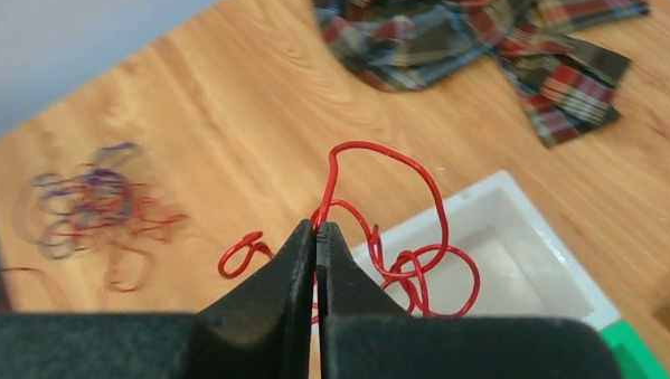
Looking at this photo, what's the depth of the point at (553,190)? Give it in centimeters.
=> roughly 41.4 centimeters
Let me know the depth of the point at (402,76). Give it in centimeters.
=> roughly 47.7 centimeters
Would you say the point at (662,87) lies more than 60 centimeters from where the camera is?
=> nope
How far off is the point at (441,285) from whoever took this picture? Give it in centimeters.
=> roughly 39.5 centimeters
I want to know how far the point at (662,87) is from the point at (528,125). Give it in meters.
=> roughly 0.128 meters
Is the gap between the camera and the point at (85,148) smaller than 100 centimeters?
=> yep
